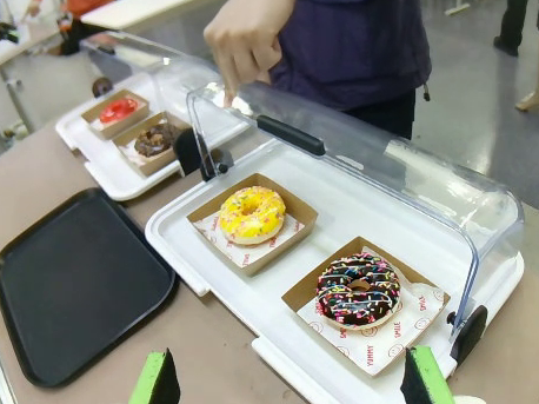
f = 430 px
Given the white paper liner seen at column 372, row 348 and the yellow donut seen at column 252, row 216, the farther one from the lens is the yellow donut.
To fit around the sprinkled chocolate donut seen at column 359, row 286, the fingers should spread 8.9 centimetres.
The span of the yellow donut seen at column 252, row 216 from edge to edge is 8.9 centimetres.
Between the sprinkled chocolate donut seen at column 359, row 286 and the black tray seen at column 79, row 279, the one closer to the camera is the sprinkled chocolate donut.
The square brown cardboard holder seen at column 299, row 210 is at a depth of 58.2 centimetres.
